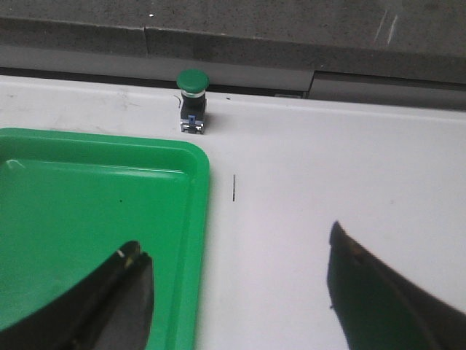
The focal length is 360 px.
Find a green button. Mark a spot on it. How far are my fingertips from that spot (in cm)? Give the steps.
Where the fingertips would meet: at (239, 265), depth: about 11.7 cm
Green button: at (193, 80), depth: about 41.7 cm
Forward = object depth - fingertip depth = 41.7 - 11.7 = 30.0 cm
Right of the fingertips: about -4.7 cm
Down from the fingertips: about -13.2 cm
Straight-line distance = sqrt(forward^2 + right^2 + down^2) = sqrt(30.0^2 + (-4.7)^2 + (-13.2)^2) = 33.1 cm
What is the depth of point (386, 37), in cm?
47.2
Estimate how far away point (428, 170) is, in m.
0.46
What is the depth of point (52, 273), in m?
0.34
